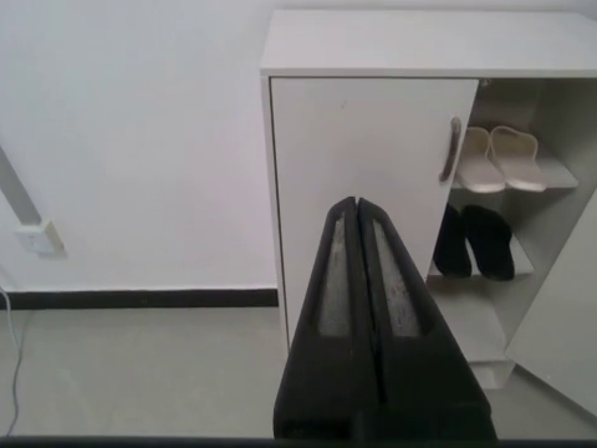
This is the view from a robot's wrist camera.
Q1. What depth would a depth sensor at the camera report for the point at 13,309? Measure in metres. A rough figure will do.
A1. The depth is 1.11 metres.

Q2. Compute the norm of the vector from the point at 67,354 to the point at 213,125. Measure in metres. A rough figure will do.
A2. About 0.69 metres apart.

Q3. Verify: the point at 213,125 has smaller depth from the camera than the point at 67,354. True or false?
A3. true

